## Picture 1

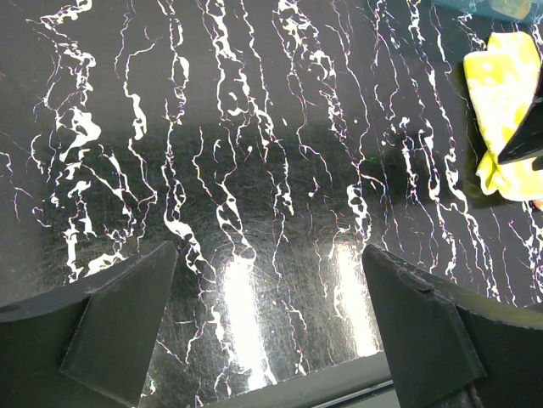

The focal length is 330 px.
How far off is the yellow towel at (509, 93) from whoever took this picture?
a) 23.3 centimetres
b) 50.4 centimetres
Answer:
b)
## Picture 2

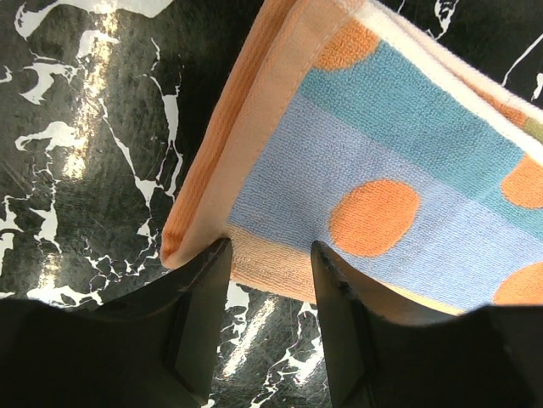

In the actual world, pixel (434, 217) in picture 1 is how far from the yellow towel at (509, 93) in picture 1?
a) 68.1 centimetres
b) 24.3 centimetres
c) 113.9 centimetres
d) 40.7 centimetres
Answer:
b)
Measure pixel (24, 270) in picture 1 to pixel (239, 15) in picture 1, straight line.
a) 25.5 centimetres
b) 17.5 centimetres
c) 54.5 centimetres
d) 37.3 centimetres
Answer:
d)
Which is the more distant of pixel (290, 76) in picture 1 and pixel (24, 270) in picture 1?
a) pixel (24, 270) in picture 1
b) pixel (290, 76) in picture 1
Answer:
b)
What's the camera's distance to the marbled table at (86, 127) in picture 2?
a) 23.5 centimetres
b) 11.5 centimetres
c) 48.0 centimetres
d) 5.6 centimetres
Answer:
b)
